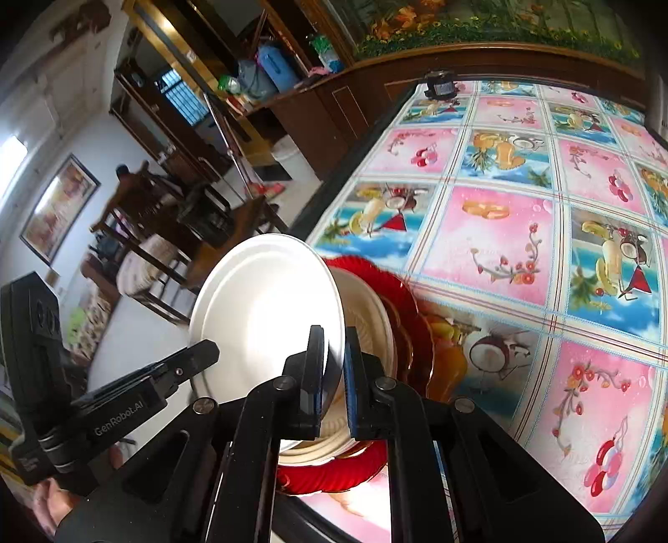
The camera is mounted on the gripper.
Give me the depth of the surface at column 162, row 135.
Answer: 3.1 m
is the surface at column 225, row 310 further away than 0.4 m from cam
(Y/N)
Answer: N
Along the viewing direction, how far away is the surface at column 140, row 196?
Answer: 0.9 m
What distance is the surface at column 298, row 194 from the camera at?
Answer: 1.9 m
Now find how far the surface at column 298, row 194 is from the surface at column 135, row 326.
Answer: 2.3 m
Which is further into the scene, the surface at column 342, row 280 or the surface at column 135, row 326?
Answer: the surface at column 135, row 326
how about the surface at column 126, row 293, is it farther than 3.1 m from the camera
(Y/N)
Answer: N
